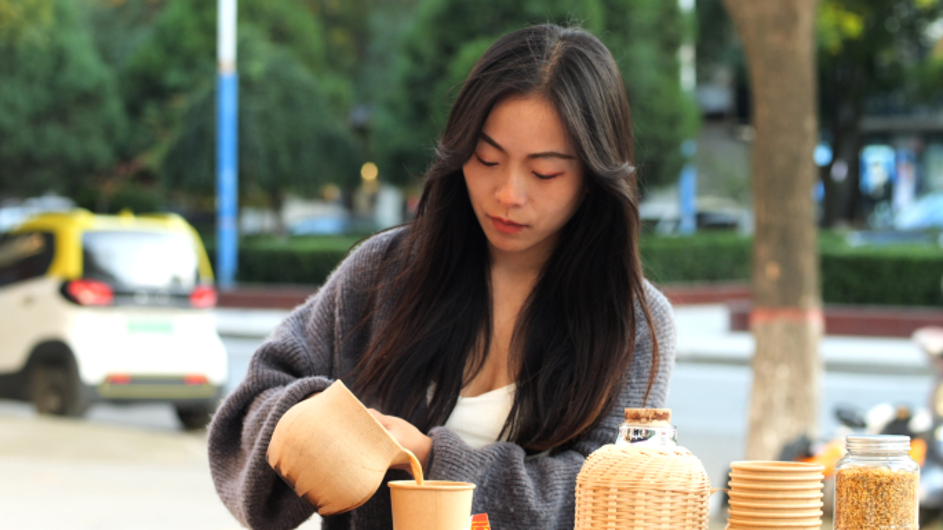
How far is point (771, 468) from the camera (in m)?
2.420
